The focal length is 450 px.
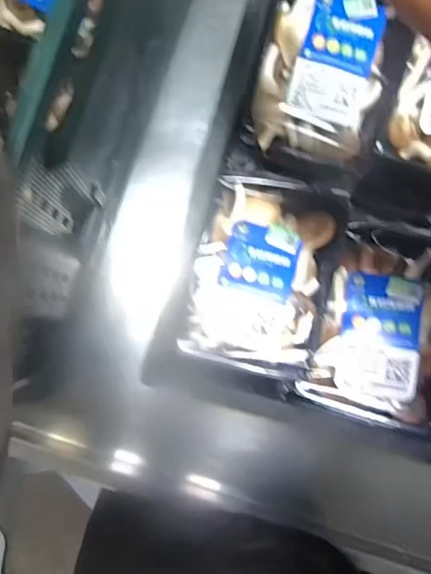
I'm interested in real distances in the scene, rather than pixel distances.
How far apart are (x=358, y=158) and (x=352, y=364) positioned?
0.567 feet

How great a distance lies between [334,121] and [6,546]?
148.2 cm

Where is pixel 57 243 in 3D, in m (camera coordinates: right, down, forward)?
(-0.145, -0.040, 0.411)

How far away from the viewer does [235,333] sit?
36.5 cm

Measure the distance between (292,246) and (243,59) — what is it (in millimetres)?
147

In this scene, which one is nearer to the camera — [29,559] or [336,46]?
[336,46]

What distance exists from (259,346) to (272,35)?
0.27m

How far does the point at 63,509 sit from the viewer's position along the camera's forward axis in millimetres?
1416

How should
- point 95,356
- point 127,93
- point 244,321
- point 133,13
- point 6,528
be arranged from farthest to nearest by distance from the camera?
1. point 6,528
2. point 95,356
3. point 127,93
4. point 133,13
5. point 244,321

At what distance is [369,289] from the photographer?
385mm

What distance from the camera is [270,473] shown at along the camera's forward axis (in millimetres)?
819

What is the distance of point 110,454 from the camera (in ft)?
2.61

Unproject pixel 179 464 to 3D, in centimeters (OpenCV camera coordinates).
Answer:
(-6.8, 33.5, 83.0)

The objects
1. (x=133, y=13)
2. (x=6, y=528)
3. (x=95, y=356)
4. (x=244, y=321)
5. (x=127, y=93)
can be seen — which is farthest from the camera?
(x=6, y=528)

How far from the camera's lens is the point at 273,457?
32.25 inches

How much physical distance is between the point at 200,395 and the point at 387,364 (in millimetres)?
531

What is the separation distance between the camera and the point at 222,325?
0.37 m

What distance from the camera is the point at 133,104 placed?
49.6 centimetres

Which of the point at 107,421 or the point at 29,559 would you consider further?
the point at 29,559

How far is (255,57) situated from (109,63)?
125 mm

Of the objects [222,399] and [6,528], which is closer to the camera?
[222,399]

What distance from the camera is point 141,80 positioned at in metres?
0.49

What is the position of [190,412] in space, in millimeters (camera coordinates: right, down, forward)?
(-48, 240, 849)
